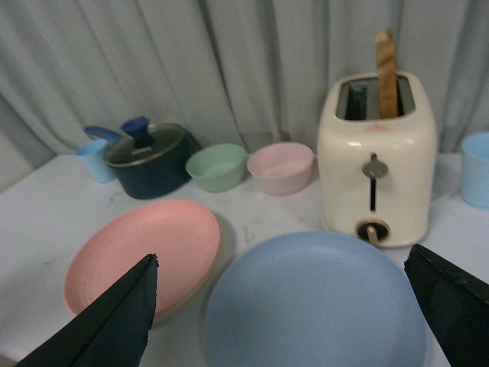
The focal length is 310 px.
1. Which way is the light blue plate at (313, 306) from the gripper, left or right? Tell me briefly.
The answer is right.
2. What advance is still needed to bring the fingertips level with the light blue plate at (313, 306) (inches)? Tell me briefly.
5.9 inches forward.
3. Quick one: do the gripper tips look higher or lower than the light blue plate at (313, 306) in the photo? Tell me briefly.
The gripper tips are higher in the photo.
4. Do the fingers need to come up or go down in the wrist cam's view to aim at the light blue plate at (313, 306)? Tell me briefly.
It's down.
